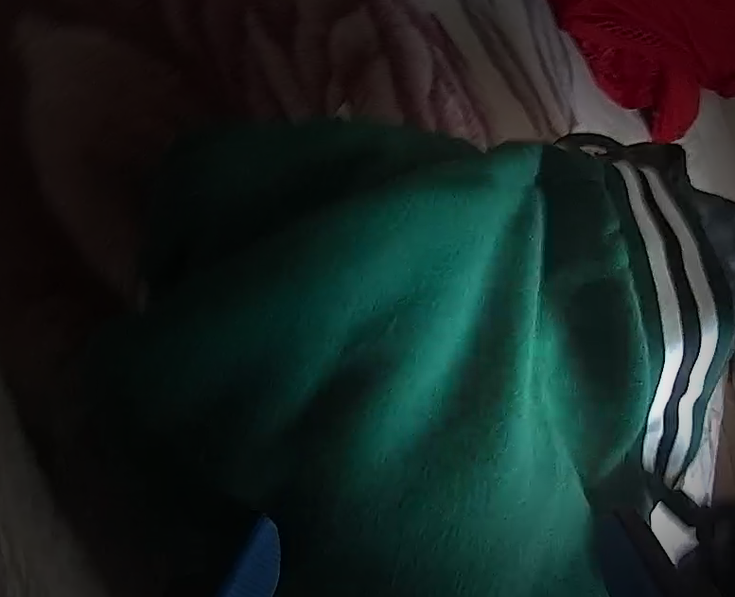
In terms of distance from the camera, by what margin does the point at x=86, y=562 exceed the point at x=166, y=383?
around 28 millimetres

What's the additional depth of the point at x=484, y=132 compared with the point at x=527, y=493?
around 309 millimetres

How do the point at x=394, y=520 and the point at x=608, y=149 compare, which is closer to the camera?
the point at x=394, y=520

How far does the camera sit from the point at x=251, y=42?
around 270 millimetres

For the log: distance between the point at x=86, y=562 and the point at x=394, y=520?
around 106 millimetres

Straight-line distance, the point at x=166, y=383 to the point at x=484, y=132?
around 384 millimetres

